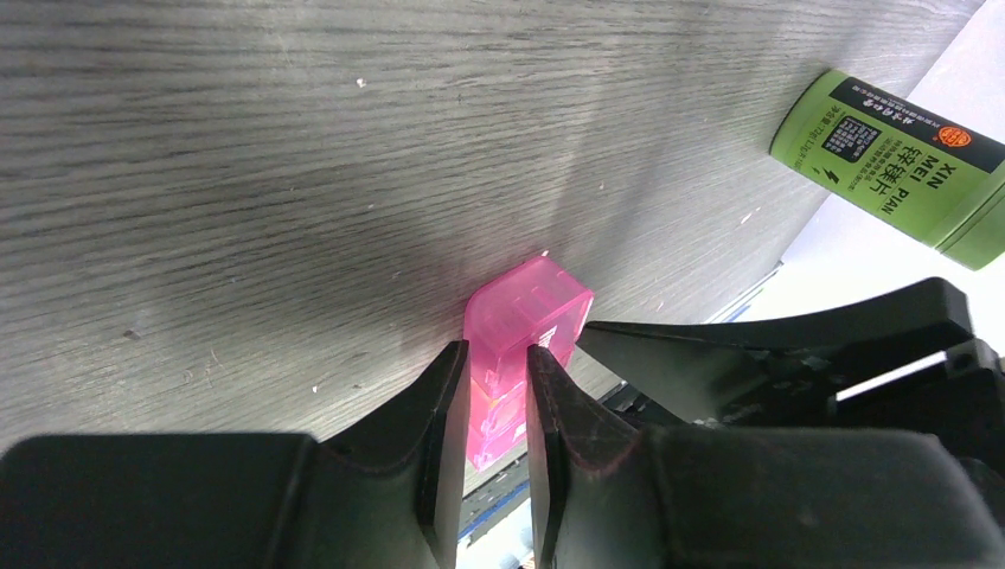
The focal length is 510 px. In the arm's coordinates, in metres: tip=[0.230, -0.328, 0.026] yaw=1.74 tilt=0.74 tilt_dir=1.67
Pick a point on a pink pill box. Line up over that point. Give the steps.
Pink pill box: at (529, 308)
Where the gripper would land: (491, 348)
Error right in the picture ≈ 0.011 m
Error up in the picture ≈ 0.012 m
Picture right, in the arm's axes = (cos(yaw), sin(yaw)) = (cos(1.74), sin(1.74)) = (-0.168, 0.986)
Picture up, in the arm's axes = (-sin(yaw), cos(yaw)) = (-0.986, -0.168)
Move = error right × picture right + error up × picture up = 0.011 × (-0.168, 0.986) + 0.012 × (-0.986, -0.168) = (-0.014, 0.009) m
Goal = tip + move = (0.230, -0.328) + (-0.014, 0.009) = (0.216, -0.319) m
Length of the move = √((-0.014)² + 0.009²) = 0.017 m
Lined up before the move (within 0.02 m)? 0.017 < 0.02, so yes
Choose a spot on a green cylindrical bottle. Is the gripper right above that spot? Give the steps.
Green cylindrical bottle: at (909, 165)
Where the gripper would land: (491, 348)
Error right in the picture ≈ 0.198 m
Error up in the picture ≈ -0.011 m, ignoring height (the point only appears above the landing spot because of the viewpoint)
Picture right, in the arm's axes = (cos(yaw), sin(yaw)) = (cos(1.74), sin(1.74)) = (-0.168, 0.986)
Picture up, in the arm's axes = (-sin(yaw), cos(yaw)) = (-0.986, -0.168)
Move = error right × picture right + error up × picture up = 0.198 × (-0.168, 0.986) + (-0.011) × (-0.986, -0.168) = (-0.022, 0.197) m
Goal = tip + move = (0.230, -0.328) + (-0.022, 0.197) = (0.208, -0.131) m
Length of the move = √((-0.022)² + 0.197²) = 0.198 m
Lined up (within 0.02 m)? 0.198 ≥ 0.02, so no
